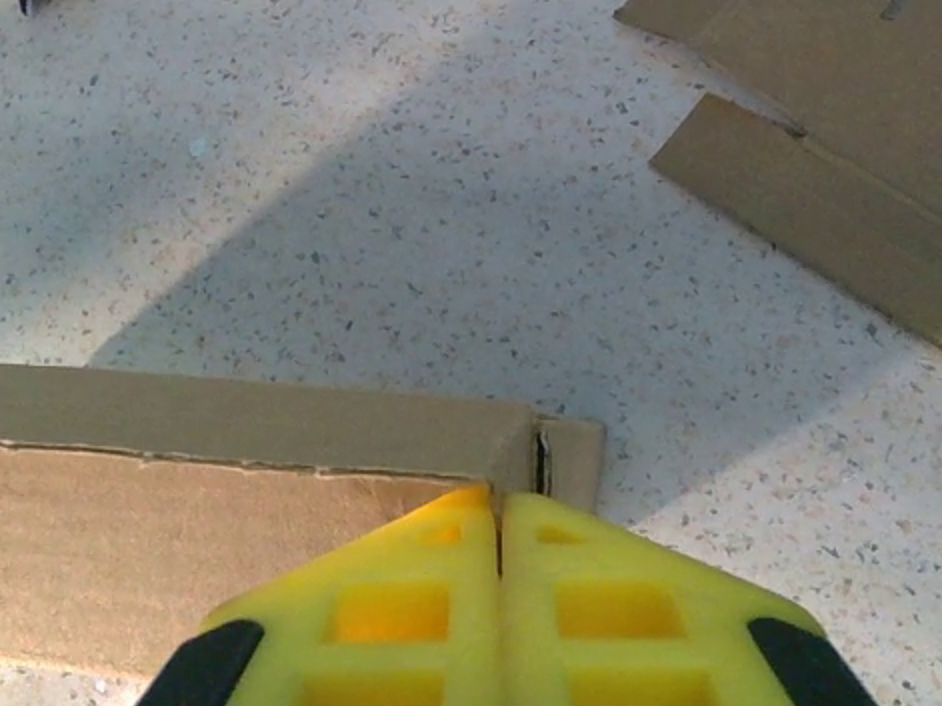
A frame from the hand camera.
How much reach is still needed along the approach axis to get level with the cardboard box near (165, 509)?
Approximately 0.6 in.

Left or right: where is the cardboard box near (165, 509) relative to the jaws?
Left.

